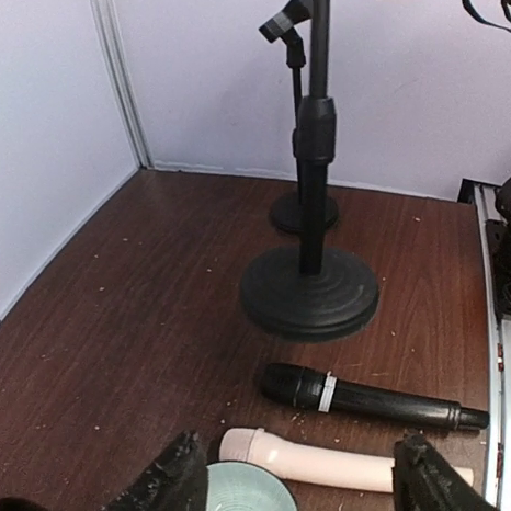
Let me know if the stand located at (309, 292) or the teal bowl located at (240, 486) is nearer to the fingertips. the stand
For pointing straight at the pink-beige microphone, is the needed shift up or down in the camera frame? down
Would a 6 centimeters advance of the TCP along its approach vector fall short of the pink-beige microphone? yes
